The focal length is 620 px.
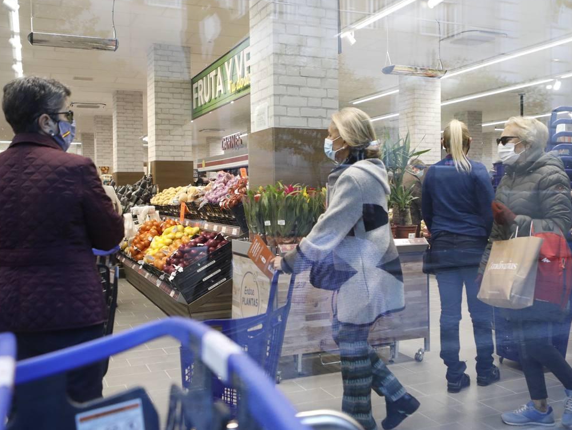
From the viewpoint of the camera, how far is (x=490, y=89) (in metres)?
5.50

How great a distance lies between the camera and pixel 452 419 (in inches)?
126

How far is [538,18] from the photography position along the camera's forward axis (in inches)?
258

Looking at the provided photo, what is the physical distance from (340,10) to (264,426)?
623 cm

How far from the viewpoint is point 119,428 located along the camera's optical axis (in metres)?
0.82

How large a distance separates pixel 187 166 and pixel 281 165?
4563 millimetres

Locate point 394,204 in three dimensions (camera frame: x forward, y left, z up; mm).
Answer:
(4230, -739, 70)

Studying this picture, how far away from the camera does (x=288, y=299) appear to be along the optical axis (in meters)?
2.56

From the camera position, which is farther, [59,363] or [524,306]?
[524,306]

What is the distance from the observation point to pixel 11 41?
7387 millimetres

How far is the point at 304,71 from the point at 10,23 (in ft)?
12.3

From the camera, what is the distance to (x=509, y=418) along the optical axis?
311 centimetres

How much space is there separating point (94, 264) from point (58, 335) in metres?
0.25

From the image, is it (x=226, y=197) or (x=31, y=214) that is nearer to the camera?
(x=31, y=214)

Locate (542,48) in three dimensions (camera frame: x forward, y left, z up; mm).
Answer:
(6368, -2638, 1712)

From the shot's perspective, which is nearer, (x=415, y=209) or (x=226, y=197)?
(x=415, y=209)

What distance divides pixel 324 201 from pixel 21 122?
2.37 metres

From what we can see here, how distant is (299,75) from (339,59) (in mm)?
555

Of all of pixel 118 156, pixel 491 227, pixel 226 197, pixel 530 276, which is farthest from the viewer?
pixel 118 156

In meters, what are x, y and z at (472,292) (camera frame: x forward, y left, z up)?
(3.78, -1.15, -0.47)

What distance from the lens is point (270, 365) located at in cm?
227

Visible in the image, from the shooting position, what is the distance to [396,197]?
4203mm

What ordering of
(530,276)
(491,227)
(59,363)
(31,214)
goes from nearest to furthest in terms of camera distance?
(59,363), (31,214), (530,276), (491,227)
